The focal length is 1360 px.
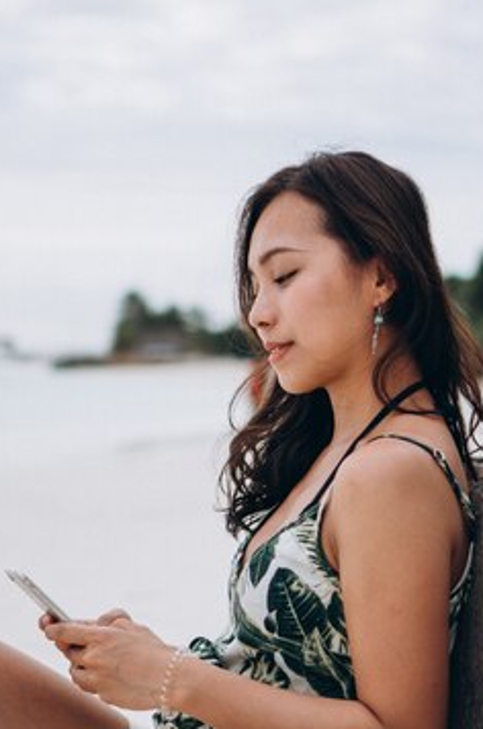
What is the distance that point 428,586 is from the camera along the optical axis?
2225 millimetres

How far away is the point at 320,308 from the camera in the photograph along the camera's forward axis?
2576 mm

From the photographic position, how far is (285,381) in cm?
266

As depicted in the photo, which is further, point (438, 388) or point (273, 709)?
point (438, 388)

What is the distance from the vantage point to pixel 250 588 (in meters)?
2.42

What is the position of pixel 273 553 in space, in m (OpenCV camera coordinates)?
(0.06, 0.34, 2.41)

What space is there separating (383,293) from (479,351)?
0.88 ft

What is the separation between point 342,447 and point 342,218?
444 millimetres

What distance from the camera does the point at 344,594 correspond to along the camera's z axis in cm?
223

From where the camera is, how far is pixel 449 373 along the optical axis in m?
2.68

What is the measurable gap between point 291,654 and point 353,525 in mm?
304

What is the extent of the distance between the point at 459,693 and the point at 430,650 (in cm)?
34

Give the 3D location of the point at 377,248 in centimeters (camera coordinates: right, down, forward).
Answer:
(26, -22, 257)

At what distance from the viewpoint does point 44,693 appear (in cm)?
259

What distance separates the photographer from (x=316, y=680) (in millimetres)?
2384

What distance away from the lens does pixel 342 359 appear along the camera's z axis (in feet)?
8.64

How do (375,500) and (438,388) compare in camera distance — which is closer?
(375,500)

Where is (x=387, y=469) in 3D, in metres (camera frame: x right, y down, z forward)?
(0.25, 0.18, 2.28)

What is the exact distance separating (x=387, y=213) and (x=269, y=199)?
0.27m

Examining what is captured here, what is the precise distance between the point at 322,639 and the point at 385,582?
0.22 metres
